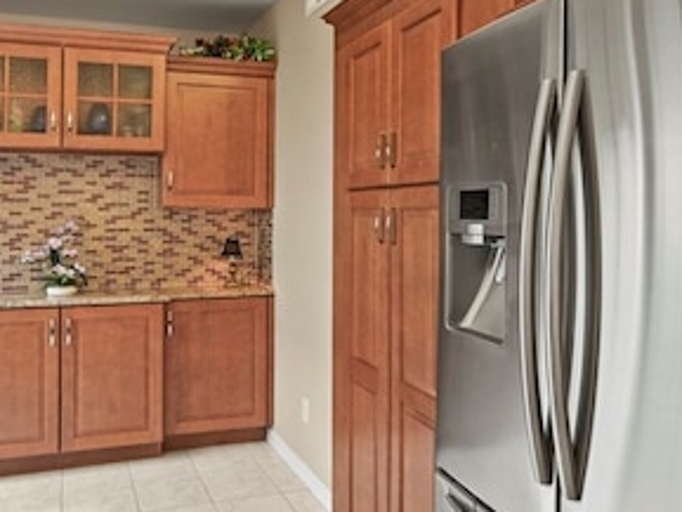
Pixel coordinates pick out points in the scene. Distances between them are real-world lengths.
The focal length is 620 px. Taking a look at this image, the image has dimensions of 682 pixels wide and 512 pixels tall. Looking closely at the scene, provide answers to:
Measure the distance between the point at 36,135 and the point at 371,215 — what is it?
1.93 metres

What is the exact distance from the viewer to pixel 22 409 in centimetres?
298

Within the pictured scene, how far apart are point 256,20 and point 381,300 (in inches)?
94.1

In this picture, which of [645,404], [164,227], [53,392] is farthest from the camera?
[164,227]

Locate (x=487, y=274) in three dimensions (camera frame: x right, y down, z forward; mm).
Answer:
(337, 41, 1616)

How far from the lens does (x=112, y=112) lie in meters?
3.27

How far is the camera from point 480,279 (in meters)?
1.63

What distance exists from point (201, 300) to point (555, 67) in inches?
102

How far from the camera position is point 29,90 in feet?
10.1

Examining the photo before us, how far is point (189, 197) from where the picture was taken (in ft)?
11.5

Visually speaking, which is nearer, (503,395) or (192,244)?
(503,395)

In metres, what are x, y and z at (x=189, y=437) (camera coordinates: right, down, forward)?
(-0.90, 1.04, 3.53)

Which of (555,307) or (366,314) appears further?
(366,314)

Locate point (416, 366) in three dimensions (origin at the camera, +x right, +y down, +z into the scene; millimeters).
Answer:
(223, 359, 2142)

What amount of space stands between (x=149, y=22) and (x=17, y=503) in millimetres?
2862

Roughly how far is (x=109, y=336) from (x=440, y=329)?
210 cm

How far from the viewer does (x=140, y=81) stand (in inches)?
130

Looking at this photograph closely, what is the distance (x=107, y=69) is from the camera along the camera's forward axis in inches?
127

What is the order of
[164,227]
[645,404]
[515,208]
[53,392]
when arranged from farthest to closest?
[164,227] > [53,392] > [515,208] > [645,404]

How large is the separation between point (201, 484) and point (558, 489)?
7.39ft

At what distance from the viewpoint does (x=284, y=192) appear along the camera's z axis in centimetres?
352

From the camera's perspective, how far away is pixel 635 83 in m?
1.10

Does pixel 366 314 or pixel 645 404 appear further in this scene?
pixel 366 314
